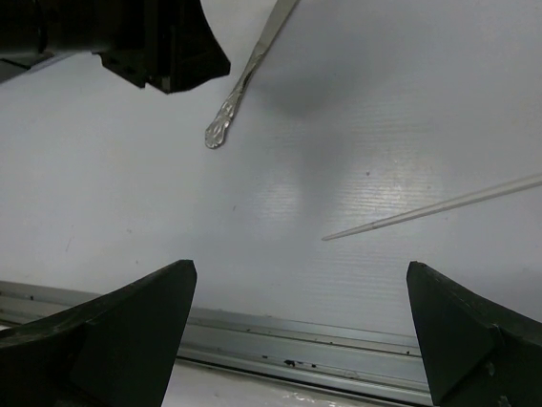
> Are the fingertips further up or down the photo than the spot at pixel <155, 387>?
up
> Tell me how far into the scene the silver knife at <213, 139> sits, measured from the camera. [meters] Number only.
0.40
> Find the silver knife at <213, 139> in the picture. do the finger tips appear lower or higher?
lower
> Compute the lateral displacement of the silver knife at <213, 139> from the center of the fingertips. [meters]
0.10 left
